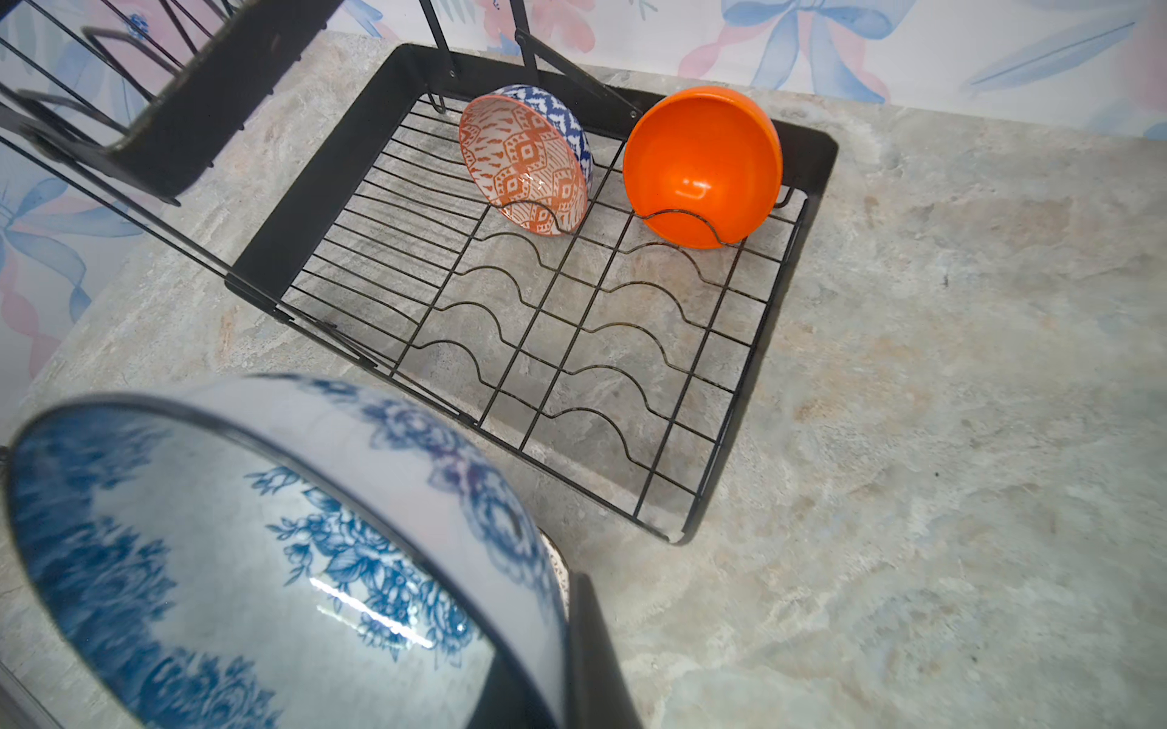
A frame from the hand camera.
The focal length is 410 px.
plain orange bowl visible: yes
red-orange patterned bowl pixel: x=524, y=164
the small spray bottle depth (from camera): not visible
